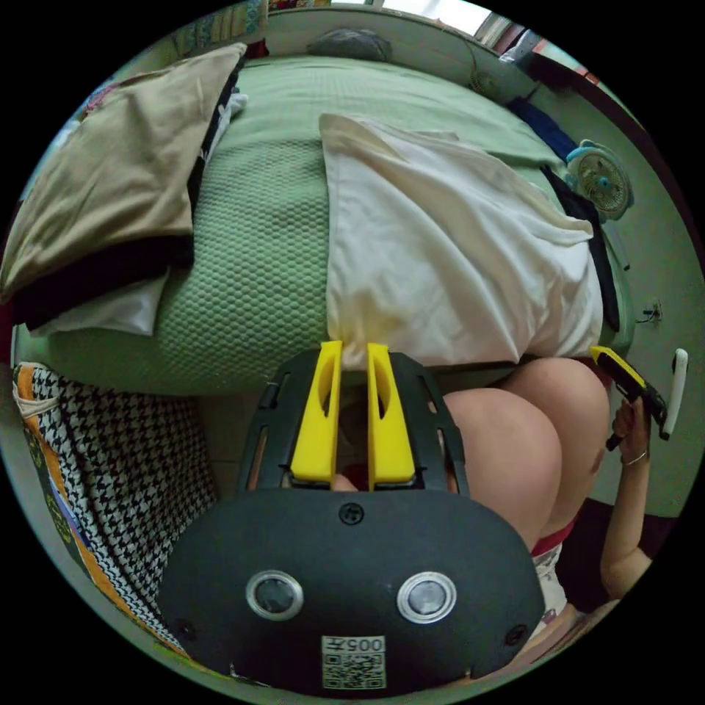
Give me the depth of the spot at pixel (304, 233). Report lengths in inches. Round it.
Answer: 7 in.
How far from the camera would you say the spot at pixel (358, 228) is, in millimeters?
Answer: 190 mm.
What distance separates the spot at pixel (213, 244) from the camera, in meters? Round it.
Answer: 0.16 m.
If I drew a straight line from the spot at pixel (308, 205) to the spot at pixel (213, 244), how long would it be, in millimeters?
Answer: 108 mm.
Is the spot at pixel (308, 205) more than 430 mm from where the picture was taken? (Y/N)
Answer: N.
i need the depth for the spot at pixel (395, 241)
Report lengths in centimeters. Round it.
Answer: 20 cm.
